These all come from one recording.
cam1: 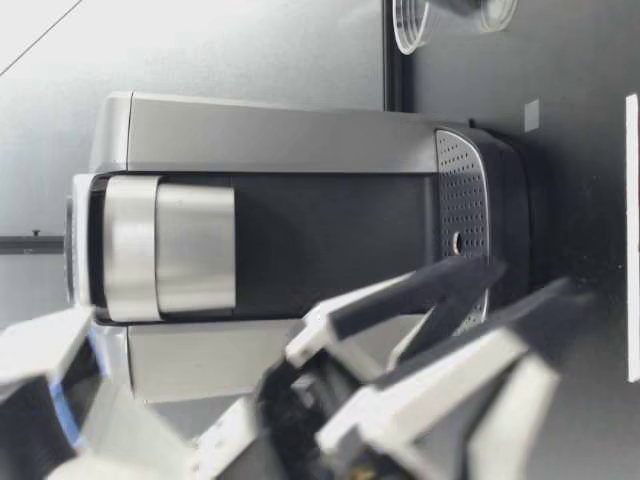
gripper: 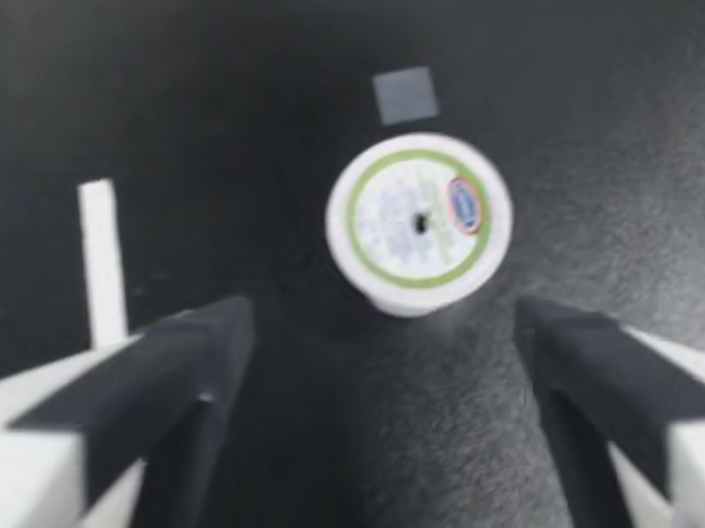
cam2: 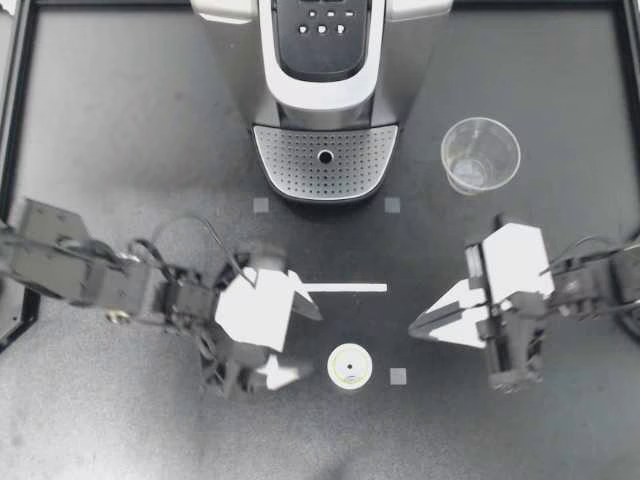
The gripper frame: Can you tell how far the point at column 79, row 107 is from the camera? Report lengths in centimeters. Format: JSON {"estimate_cm": 27.2}
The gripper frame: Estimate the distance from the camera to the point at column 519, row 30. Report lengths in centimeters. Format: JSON {"estimate_cm": 27.2}
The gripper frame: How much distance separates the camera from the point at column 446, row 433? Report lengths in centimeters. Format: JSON {"estimate_cm": 24.1}
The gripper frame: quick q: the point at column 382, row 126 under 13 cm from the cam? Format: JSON {"estimate": false}
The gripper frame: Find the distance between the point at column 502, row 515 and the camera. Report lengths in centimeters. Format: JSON {"estimate_cm": 23.5}
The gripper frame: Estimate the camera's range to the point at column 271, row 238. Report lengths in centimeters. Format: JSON {"estimate_cm": 25.8}
